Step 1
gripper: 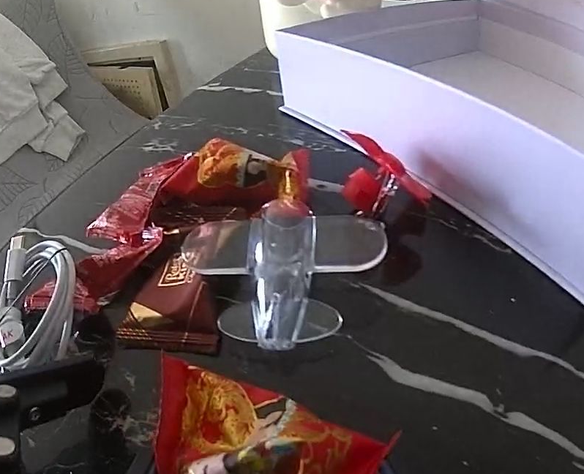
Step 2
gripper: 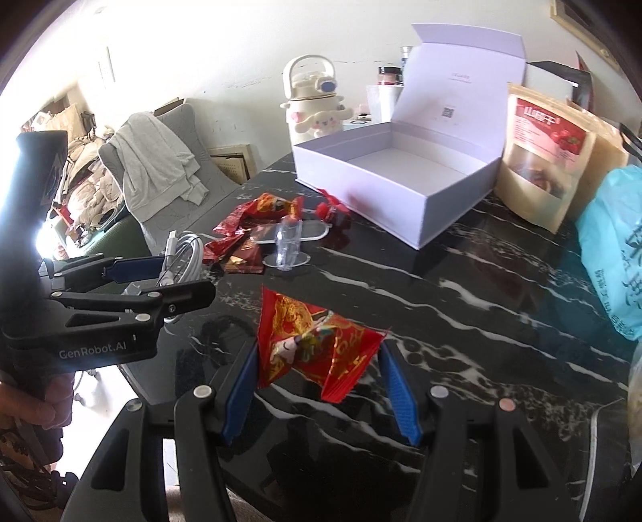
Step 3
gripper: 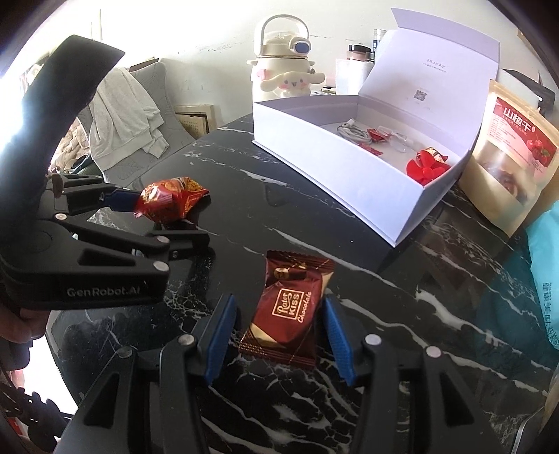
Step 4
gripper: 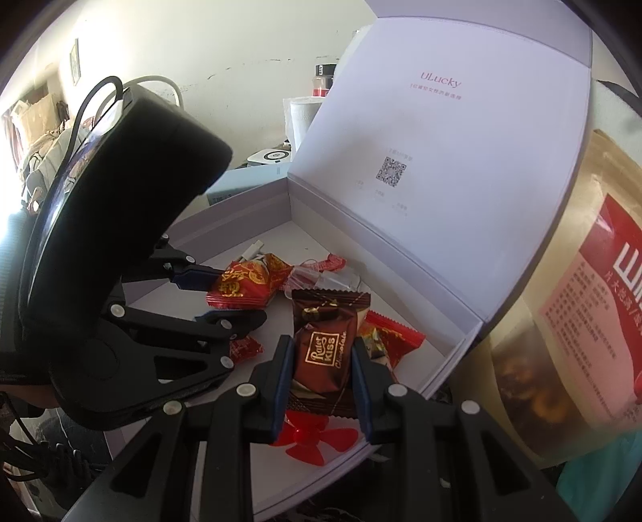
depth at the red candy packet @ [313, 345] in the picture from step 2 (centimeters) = 10.4
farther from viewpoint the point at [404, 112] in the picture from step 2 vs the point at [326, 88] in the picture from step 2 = point at [404, 112] in the picture from step 2
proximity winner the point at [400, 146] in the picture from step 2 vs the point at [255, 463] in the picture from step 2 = point at [255, 463] in the picture from step 2
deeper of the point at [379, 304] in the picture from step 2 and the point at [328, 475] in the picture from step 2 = point at [379, 304] in the picture from step 2
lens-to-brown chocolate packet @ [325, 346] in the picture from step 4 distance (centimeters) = 11.6
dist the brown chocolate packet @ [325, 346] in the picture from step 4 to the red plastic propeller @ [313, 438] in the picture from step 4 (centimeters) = 5.3
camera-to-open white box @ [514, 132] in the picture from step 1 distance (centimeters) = 16.0
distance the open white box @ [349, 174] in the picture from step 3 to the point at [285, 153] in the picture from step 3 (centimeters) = 9.0
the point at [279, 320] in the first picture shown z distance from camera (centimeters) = 15.2
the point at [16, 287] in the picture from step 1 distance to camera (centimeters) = 18.2
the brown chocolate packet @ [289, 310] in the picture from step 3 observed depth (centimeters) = 11.4
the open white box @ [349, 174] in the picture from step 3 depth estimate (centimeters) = 16.4
